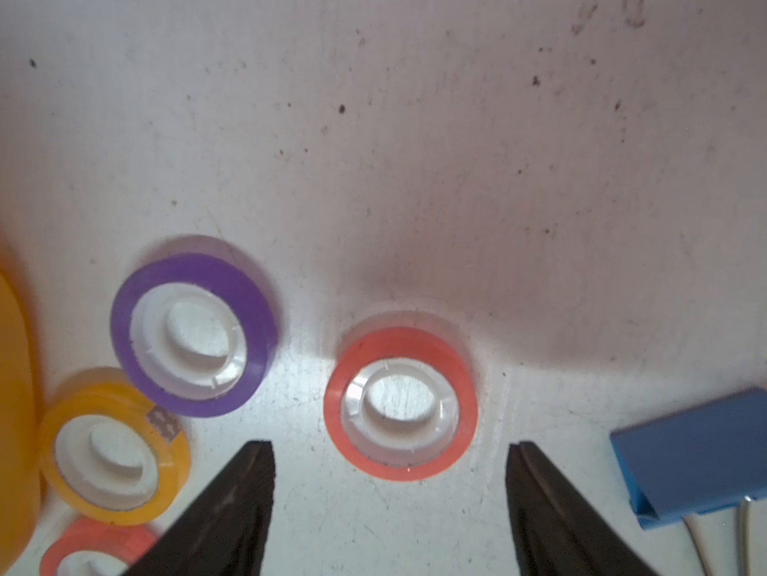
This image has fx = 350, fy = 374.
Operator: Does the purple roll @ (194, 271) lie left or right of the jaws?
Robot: Left.
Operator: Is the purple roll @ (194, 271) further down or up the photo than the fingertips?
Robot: In the photo, the purple roll @ (194, 271) appears further up.
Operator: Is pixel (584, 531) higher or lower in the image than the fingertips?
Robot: In the image, pixel (584, 531) appears lower than the fingertips.
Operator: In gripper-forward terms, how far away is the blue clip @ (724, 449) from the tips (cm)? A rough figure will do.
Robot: 1 centimetre.
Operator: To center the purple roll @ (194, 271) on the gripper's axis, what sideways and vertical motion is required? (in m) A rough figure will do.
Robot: Move the gripper 0.07 metres to the left and 0.04 metres up.
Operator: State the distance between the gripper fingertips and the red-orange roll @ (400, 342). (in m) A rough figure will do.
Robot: 0.03 metres.
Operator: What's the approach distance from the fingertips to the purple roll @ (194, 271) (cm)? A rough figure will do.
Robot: 4 centimetres.
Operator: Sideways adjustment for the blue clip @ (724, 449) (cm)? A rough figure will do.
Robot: 10 centimetres to the right.
